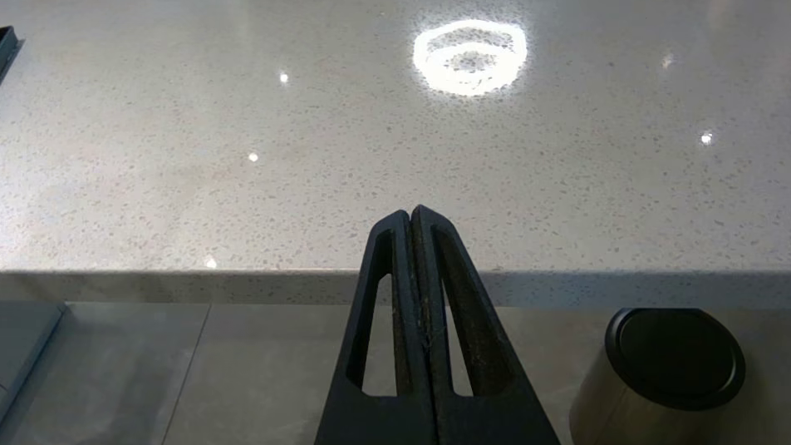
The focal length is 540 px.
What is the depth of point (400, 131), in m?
0.426
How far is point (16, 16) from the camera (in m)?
0.688
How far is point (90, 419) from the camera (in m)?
1.179
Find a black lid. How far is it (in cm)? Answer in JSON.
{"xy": [675, 355], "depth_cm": 82.7}
